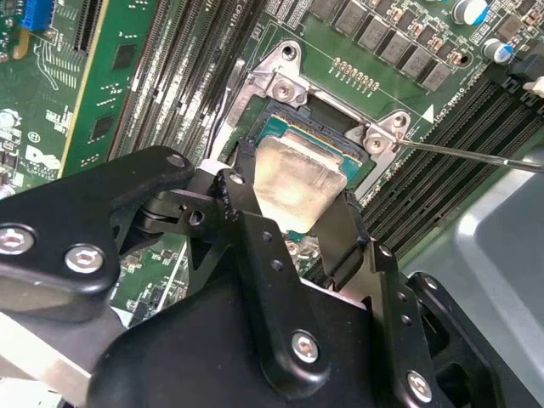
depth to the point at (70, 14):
12.3 centimeters
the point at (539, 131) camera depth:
14.7 centimeters
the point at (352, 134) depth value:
14.7 centimeters
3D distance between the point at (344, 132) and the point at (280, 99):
3.2 centimeters
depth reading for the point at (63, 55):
13.2 centimeters
